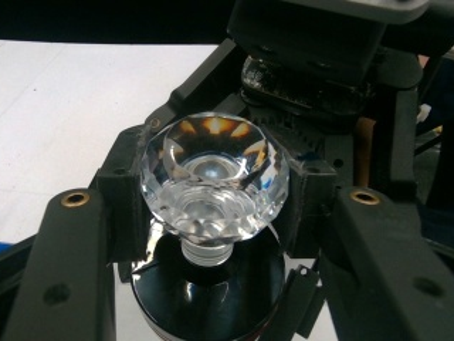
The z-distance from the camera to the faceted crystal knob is 82 millimetres.
